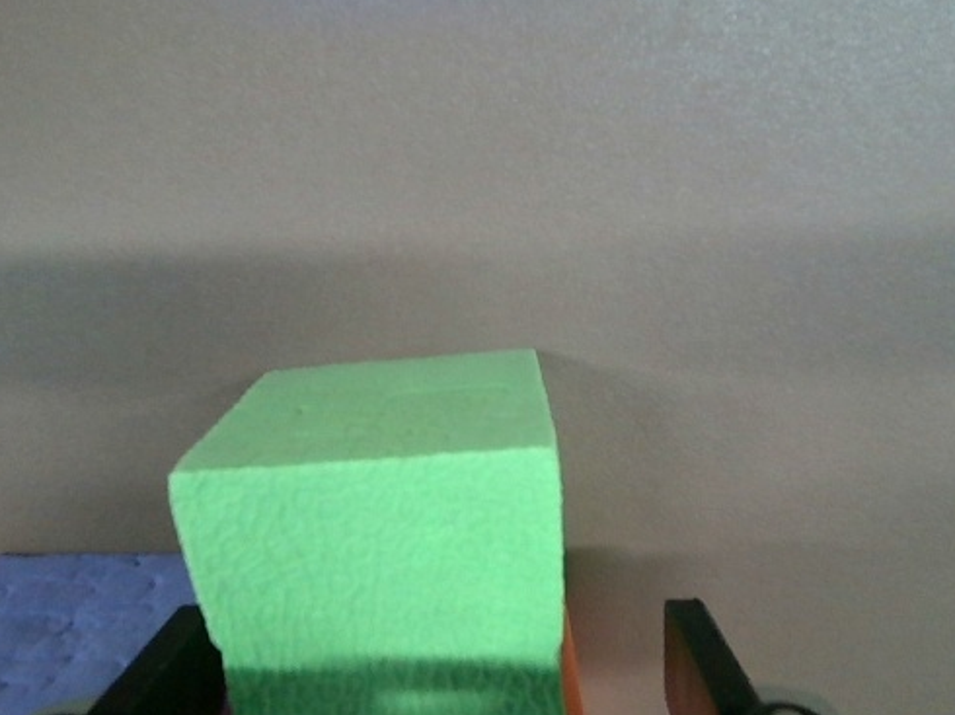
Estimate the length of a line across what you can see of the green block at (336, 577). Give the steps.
Actual size ~ 5.8 cm
Opposite edges: (195, 583), (559, 568)
Size in the image = sqrt((559 - 195)**2 + (583 - 568)**2) = 364 px
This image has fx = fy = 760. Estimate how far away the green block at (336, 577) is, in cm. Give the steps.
Distance = focal length * actual size / size in the image = 760 * 5.8 / 364 = 12.1 cm
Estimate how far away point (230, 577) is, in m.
0.120
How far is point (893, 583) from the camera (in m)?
0.180
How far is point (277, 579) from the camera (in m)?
0.120
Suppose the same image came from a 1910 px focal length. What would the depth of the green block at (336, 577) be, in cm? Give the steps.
Distance = focal length * actual size / size in the image = 1910 * 5.8 / 364 = 30.4 cm
